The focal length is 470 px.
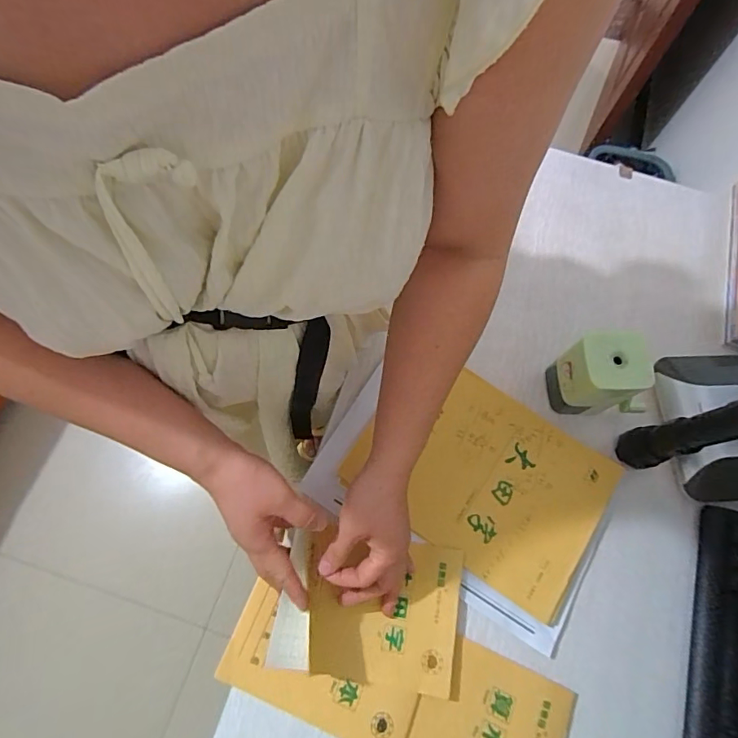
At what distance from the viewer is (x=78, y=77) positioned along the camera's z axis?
0.17m

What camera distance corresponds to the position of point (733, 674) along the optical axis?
0.45 m

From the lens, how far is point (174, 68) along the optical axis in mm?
173

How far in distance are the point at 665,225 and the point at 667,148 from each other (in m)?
0.93

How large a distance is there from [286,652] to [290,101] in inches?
16.51

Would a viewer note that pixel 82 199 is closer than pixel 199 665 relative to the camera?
Yes

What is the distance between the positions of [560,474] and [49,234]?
49.4 centimetres

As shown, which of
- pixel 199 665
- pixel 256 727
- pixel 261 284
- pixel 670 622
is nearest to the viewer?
pixel 261 284

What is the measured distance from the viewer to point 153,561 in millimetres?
1181

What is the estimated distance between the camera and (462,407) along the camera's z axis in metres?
0.53

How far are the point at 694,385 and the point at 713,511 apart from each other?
0.461 feet

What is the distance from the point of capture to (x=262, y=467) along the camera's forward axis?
37.6cm

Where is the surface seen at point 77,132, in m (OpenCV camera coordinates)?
(-0.114, -0.093, 0.184)

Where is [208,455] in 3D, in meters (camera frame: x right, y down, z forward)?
(-0.126, 0.068, 0.366)

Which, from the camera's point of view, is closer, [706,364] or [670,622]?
[670,622]

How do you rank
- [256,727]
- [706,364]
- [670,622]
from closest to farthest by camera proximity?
1. [256,727]
2. [670,622]
3. [706,364]

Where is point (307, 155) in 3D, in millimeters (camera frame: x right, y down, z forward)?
(-28, -96, 211)

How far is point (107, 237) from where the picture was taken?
0.22m

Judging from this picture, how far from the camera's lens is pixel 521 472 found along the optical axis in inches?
20.14

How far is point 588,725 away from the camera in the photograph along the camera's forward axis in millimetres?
440

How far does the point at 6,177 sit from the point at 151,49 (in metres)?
0.08

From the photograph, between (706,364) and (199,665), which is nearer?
(706,364)

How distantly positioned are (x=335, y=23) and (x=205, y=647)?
1.27 m
